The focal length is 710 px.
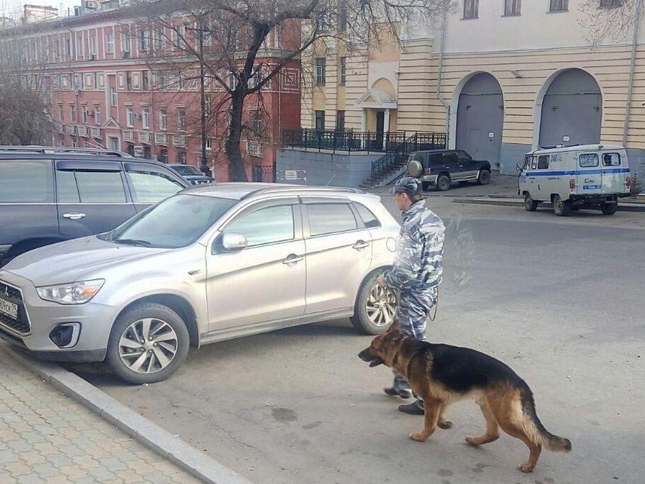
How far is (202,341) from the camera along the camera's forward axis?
21.3 feet

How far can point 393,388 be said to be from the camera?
5.94 m

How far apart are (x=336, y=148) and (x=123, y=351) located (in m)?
32.3

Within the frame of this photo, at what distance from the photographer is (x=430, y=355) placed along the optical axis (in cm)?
487

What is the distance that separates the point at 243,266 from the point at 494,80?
31.1 metres

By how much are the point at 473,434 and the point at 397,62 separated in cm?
3506

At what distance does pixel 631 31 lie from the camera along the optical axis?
95.1 feet

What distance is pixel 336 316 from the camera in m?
7.44

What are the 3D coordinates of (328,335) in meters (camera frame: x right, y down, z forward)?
(0.07, 1.03, 7.79)

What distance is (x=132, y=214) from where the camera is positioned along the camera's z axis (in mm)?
9121

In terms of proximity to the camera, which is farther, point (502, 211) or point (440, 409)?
point (502, 211)

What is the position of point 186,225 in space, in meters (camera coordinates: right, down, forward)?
(-1.30, -0.16, 6.89)

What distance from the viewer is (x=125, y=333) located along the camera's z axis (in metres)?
6.10

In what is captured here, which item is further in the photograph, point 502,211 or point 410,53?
point 410,53

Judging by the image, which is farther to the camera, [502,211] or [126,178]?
[502,211]

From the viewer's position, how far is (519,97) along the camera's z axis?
3339 centimetres

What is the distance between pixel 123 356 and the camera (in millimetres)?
6107

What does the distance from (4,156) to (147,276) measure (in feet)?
11.5

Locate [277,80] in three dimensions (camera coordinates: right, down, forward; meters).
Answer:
(-2.48, -8.96, 39.78)

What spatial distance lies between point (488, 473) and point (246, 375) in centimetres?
265

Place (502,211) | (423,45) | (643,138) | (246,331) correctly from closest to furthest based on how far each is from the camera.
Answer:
(246,331)
(502,211)
(643,138)
(423,45)

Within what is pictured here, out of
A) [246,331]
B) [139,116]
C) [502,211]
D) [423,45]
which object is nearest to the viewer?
[246,331]

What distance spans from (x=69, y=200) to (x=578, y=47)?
27559mm
